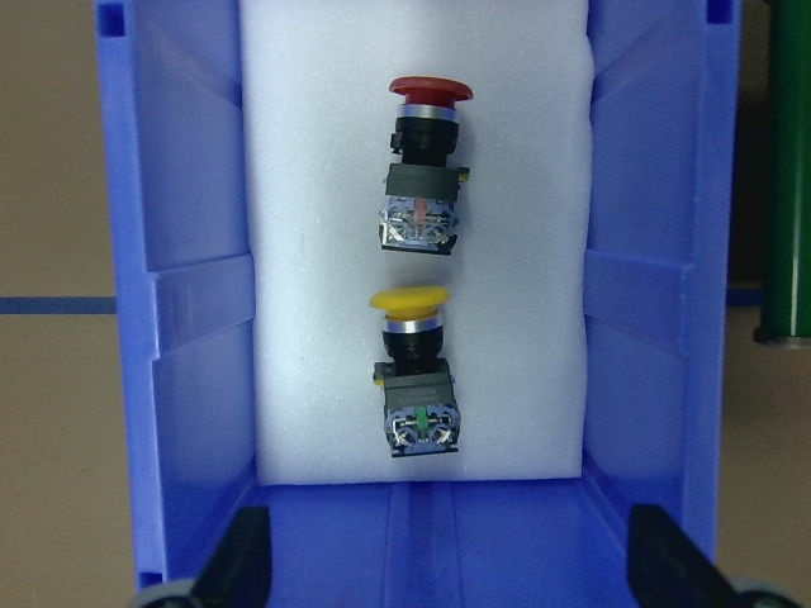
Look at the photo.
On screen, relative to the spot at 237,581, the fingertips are higher.
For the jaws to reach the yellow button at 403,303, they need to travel 0.016 m to the left, 0.046 m up and 0.118 m forward.
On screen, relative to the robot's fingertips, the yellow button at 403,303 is higher.
